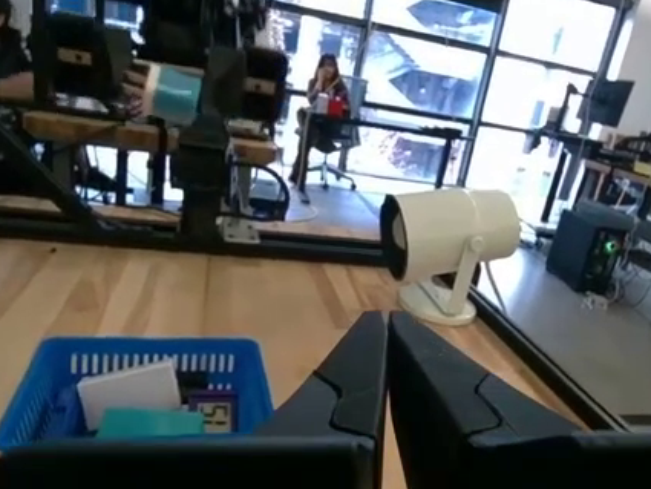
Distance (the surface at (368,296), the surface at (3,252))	18 inches
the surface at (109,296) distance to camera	22 inches
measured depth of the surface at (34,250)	25 inches
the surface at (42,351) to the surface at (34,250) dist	13 inches
